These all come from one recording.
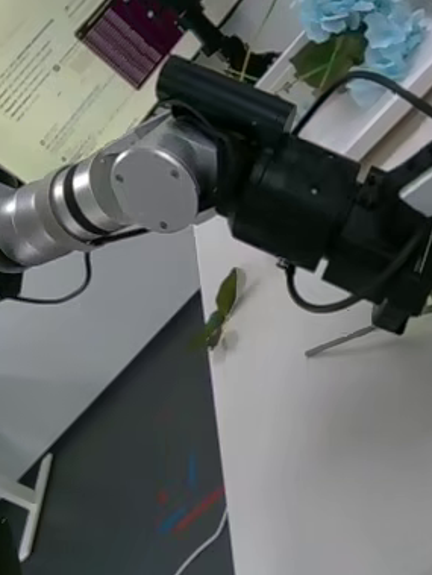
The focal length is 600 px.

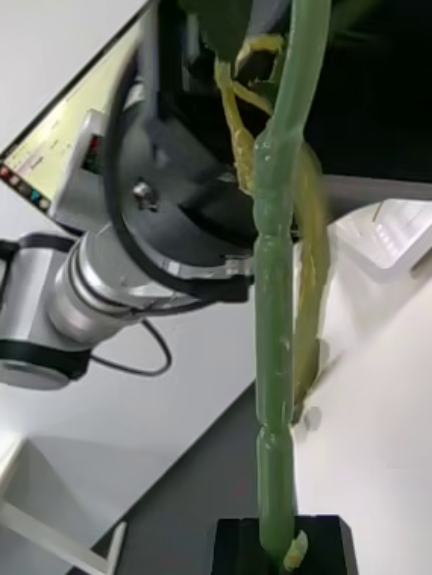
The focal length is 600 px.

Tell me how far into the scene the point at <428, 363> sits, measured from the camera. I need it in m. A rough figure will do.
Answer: 0.6
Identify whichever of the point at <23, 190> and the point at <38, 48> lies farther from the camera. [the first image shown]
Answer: point at <38, 48>
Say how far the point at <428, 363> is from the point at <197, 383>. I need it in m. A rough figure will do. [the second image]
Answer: 2.5
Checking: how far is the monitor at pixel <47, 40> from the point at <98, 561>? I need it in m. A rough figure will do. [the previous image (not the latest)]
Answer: 1.9
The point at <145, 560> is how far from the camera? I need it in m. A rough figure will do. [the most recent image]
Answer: 2.8
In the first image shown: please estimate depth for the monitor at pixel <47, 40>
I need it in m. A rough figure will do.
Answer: 2.0
